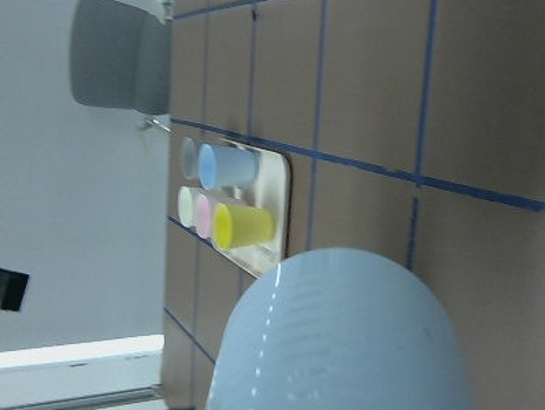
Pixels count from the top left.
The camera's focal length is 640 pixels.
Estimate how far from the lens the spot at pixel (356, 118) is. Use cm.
84.3 cm
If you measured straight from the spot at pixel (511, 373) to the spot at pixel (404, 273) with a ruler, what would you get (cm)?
50.4 cm
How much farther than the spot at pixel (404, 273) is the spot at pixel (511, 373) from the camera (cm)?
44.1 cm
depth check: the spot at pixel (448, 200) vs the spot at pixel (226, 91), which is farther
The spot at pixel (226, 91)
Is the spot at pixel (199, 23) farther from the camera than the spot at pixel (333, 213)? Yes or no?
Yes
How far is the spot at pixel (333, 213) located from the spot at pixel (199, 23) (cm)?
66.7 cm
